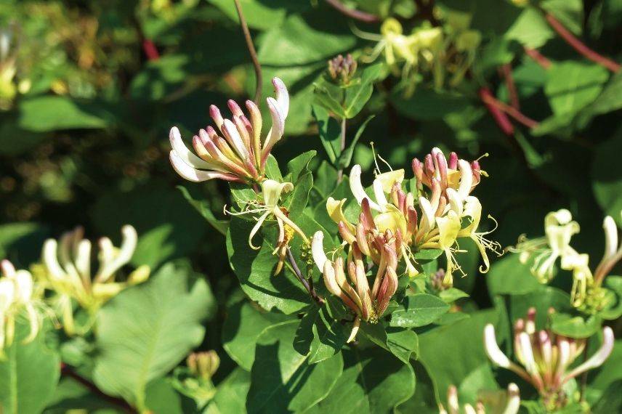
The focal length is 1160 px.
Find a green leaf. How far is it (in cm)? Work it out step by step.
Location: (150, 331)
Edges: (102, 389), (195, 274)
Span in the image = √((195 − 102)² + (389 − 274)²) = 148 px
True span ≈ 7.1 cm
Depth = focal length × true span / span in the image = 1160 × 7.1 / 148 = 55.6 cm
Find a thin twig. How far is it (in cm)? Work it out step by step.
Location: (94, 388)
Edges: (60, 367), (137, 412)
Span in the image = √((137 − 60)² + (412 − 367)²) = 89 px
True span ≈ 4.4 cm
Depth = focal length × true span / span in the image = 1160 × 4.4 / 89 = 57.3 cm
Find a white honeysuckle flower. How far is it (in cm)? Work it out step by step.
Location: (546, 356)
Edges: (485, 347), (602, 363)
Span in the image = √((602 − 485)² + (363 − 347)²) = 118 px
True span ≈ 4.9 cm
Depth = focal length × true span / span in the image = 1160 × 4.9 / 118 = 48.2 cm
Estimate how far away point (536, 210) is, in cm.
63.3
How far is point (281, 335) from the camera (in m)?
0.455
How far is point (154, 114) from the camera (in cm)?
73.4
